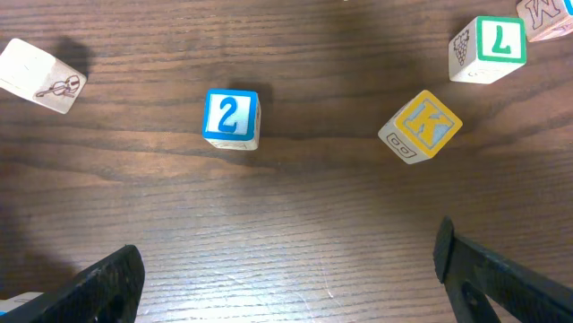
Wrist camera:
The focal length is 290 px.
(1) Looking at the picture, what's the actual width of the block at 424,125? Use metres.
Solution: 0.040 metres
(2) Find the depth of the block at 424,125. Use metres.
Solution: 0.167 metres
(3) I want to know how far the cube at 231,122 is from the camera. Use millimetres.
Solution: 166 millimetres
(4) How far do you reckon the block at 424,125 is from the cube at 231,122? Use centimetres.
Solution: 11.1 centimetres
